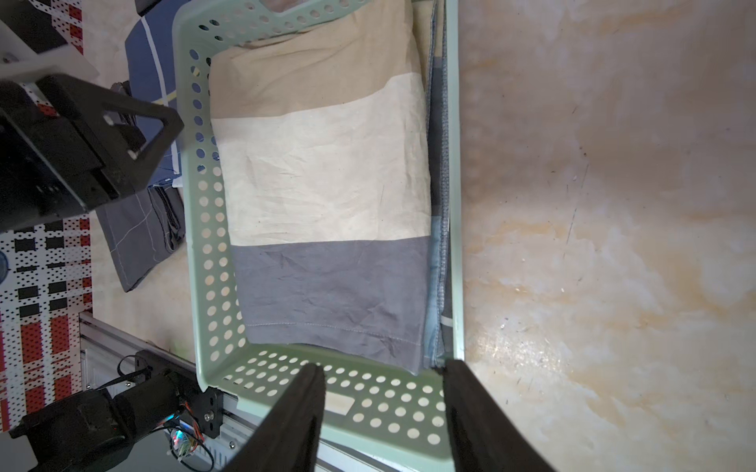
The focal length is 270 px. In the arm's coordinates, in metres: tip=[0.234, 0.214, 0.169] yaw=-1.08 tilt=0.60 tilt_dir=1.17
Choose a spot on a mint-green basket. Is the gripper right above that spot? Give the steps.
Mint-green basket: pixel (384, 417)
Spot straight below the gripper: (439, 303)
Offset right in the image ≈ -0.038 m
Offset up in the image ≈ -0.081 m
Image right, in the arm's axes = (cos(yaw), sin(yaw)) = (cos(-1.08), sin(-1.08)) = (0.471, -0.882)
Image up, in the arm's axes = (-sin(yaw), cos(yaw)) = (0.882, 0.471)
Move = offset right * image right + offset up * image up = -0.038 * (0.471, -0.882) + (-0.081) * (0.882, 0.471) = (-0.089, -0.005) m
New position = tip + move = (0.234, 0.214) + (-0.089, -0.005) = (0.145, 0.209) m
Distance to move = sqrt((-0.089)^2 + (-0.005)^2) = 0.089 m
Lined up (within 0.02 m)? 0.089 >= 0.02, so no
